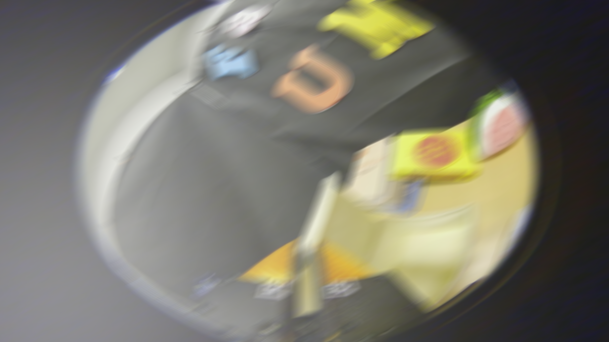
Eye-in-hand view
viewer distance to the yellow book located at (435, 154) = 327 millimetres
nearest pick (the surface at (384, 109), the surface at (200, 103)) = The surface at (384, 109)
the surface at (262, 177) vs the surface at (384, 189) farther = The surface at (262, 177)
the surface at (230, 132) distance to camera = 847 millimetres
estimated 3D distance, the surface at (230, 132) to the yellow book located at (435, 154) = 1040 millimetres
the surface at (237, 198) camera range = 796 millimetres
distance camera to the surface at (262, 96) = 768 millimetres
